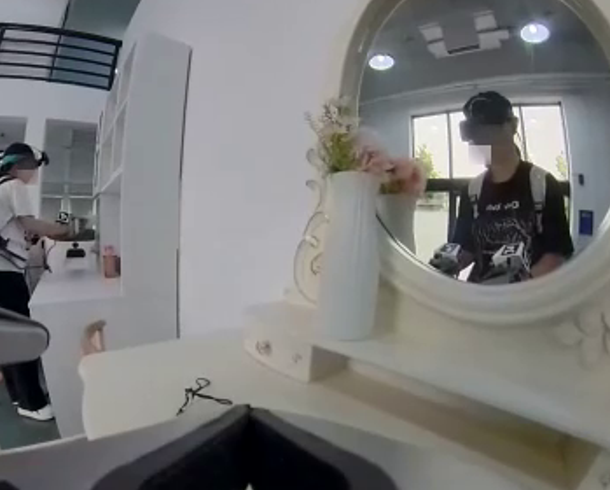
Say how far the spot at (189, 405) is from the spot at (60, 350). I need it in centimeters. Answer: Approximately 85.5 cm
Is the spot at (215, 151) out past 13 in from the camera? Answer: Yep
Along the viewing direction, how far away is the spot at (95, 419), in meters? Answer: Approximately 0.219 m
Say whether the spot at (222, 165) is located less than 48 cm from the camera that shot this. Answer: Nope
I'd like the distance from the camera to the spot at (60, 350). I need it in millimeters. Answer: Approximately 672 mm
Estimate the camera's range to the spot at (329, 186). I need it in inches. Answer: Approximately 15.9 in
